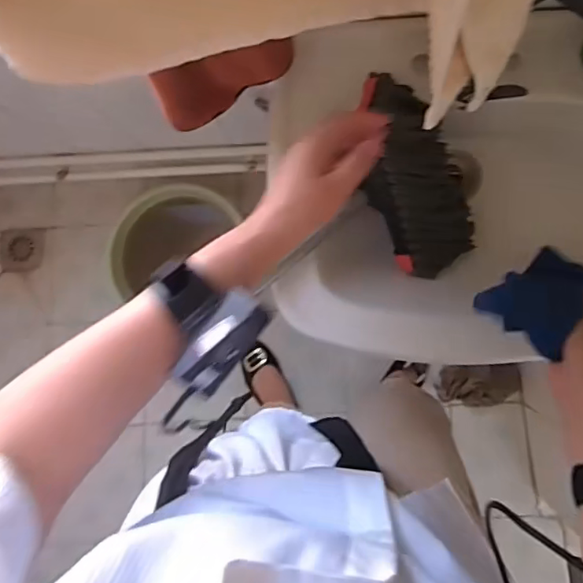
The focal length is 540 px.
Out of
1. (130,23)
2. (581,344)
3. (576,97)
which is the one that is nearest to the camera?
(130,23)

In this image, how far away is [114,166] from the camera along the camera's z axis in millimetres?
1214

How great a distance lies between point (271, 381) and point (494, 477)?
0.531 meters

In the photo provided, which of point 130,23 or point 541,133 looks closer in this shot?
point 130,23

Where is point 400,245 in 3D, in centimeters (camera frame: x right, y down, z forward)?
(14.0, -6.7, 67.9)

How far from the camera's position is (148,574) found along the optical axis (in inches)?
10.73

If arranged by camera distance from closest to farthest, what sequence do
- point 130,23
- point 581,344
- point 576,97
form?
point 130,23
point 581,344
point 576,97

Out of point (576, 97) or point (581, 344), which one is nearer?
point (581, 344)

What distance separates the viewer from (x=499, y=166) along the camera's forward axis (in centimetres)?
78.1

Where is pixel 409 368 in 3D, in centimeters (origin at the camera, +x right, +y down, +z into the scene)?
(29.3, 16.2, 138.6)

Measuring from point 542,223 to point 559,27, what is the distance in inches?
11.11

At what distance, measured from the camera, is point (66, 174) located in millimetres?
1228

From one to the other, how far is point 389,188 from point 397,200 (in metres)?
0.019

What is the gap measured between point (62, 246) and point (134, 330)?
1.135 metres

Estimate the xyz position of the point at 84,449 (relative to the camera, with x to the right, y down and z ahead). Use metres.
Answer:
(-0.123, 0.086, 0.361)

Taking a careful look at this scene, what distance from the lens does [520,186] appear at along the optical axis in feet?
2.541

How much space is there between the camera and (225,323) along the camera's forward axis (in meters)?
0.364

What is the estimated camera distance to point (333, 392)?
1413 millimetres

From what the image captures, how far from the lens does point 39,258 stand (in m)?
1.422

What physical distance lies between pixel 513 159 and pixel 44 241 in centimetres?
115.4

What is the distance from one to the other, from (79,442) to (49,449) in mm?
18

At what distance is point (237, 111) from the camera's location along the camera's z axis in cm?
118.7
